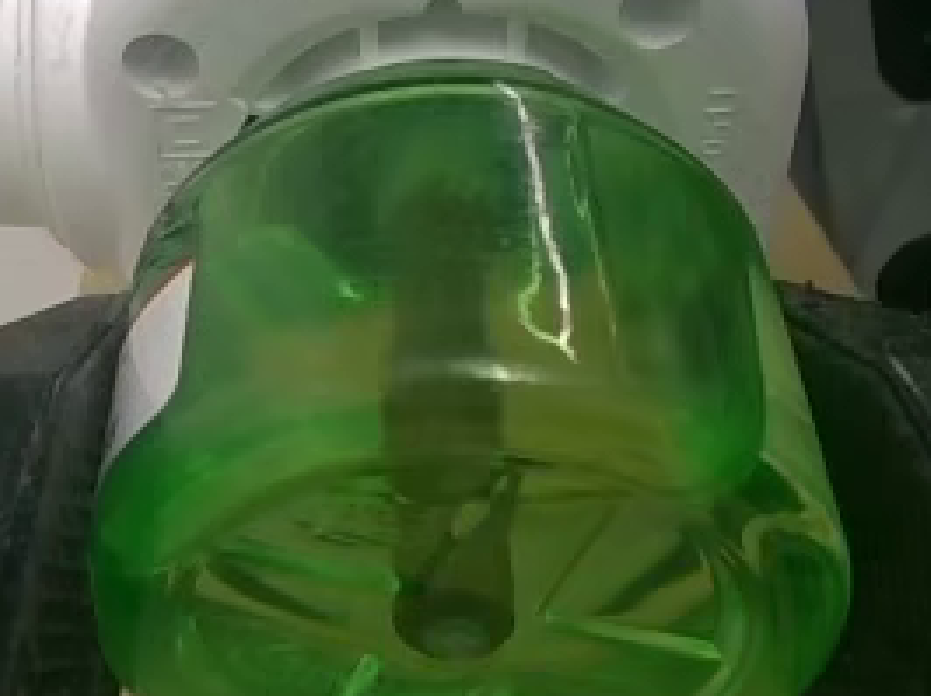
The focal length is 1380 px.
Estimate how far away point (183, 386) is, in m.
0.074
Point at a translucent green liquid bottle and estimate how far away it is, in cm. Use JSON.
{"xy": [467, 512], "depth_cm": 7.1}
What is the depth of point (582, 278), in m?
0.071
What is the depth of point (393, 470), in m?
0.069
